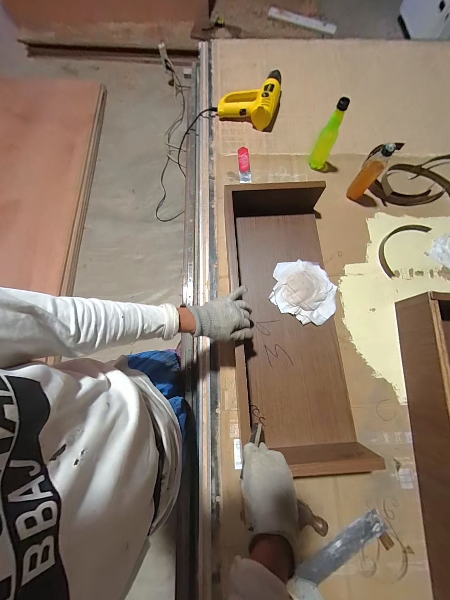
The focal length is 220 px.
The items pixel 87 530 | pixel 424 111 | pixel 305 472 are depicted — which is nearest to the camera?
pixel 87 530

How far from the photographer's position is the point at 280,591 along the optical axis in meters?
0.224

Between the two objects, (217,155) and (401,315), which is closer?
(401,315)

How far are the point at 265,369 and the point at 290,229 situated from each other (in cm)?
42.7

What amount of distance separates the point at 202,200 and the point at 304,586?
105.0 cm

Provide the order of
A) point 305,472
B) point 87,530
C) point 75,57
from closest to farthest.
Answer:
point 87,530, point 305,472, point 75,57

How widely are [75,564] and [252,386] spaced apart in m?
0.446

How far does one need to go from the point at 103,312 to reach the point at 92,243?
1371mm

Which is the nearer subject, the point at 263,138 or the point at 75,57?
the point at 263,138

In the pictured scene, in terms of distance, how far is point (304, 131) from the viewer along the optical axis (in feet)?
2.431

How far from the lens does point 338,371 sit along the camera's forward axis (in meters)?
0.581

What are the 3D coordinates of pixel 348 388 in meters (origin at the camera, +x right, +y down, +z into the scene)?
(0.328, 0.235, 0.586)

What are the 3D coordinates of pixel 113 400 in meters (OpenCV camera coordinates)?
(-0.172, 0.155, 0.342)

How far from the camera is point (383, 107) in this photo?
85.8cm

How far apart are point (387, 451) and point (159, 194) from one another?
1.721m

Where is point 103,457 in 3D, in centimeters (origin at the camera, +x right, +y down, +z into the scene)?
(-13.5, 17.5, 24.5)

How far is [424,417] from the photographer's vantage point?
0.547 m

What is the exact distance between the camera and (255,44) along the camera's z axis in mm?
855

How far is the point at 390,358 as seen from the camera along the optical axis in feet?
2.006

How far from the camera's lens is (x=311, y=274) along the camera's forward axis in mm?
639

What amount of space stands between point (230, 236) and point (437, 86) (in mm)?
1146

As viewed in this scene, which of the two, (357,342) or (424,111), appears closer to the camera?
(357,342)

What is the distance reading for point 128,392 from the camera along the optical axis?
0.370m
